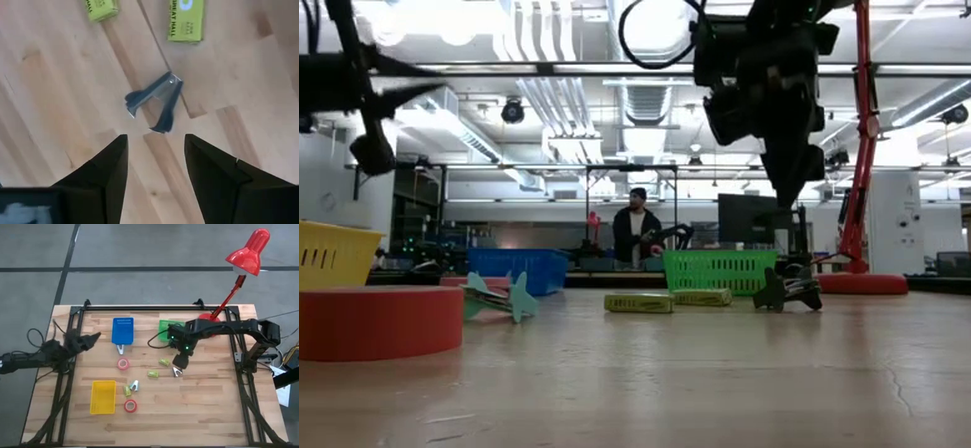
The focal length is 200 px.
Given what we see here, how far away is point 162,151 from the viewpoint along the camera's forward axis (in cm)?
22.4

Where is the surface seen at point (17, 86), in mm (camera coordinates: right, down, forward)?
(-177, -34, 263)

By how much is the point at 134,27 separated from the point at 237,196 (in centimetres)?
17.4

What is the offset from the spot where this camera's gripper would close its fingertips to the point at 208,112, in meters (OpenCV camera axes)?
(0.050, -0.017, 0.087)

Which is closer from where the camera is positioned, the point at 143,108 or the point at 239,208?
the point at 239,208

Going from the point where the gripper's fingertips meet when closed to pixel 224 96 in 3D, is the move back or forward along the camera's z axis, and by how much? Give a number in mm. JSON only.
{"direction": "forward", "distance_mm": 80}

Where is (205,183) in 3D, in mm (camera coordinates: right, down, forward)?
(23, 29, 83)

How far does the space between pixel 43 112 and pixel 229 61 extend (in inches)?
9.02

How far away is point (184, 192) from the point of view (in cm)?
23.4

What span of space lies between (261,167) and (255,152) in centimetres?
1.5

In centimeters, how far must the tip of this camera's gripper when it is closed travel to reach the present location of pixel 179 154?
11.6

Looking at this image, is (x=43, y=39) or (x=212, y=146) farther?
(x=43, y=39)

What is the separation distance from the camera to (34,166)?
0.295 m

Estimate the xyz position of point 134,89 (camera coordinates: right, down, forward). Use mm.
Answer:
(-15, -23, 211)

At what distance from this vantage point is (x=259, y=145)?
0.632 feet

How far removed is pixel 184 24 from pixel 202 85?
5.7cm

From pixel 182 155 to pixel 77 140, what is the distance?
0.438 feet

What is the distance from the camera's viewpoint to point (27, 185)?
0.312m

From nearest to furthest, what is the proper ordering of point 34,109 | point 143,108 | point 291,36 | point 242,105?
point 291,36, point 242,105, point 143,108, point 34,109

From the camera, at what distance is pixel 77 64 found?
0.734ft

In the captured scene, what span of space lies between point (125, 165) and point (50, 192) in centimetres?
5.8

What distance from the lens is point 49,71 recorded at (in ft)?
0.784

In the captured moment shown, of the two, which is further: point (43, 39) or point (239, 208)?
point (43, 39)

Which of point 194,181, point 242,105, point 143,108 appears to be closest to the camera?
point 194,181

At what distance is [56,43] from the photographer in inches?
8.86

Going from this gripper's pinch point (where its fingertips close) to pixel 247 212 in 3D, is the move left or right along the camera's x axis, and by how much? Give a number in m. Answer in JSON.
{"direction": "right", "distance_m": 0.022}

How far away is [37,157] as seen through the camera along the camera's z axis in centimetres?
28.8
